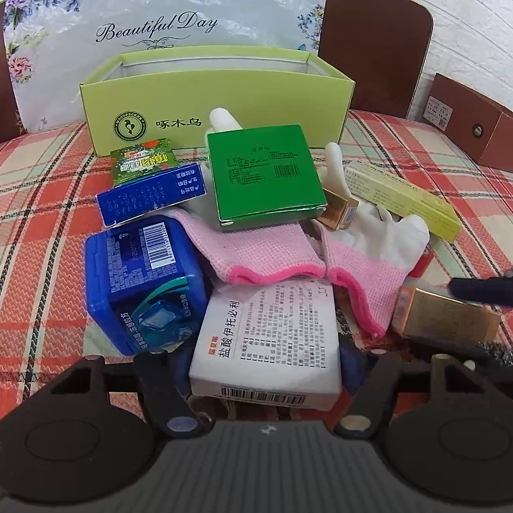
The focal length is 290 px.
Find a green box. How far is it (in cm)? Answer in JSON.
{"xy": [264, 170], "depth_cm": 15.8}
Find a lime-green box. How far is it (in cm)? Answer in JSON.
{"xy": [145, 95], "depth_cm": 22.4}
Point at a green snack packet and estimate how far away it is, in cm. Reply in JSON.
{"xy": [143, 159], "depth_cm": 23.7}
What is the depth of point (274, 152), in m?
0.162
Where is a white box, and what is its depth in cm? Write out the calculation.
Position in the image: (266, 346)
Endpoints: (200, 331), (338, 346)
Size in the image = sqrt((338 - 200)^2 + (346 - 331)^2) = 139 px
Actual size: about 6.1 cm
Distance = focal length * actual size / size in the image = 290 * 6.1 / 139 = 12.7 cm
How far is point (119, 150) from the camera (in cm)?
24.2
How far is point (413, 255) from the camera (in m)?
0.184
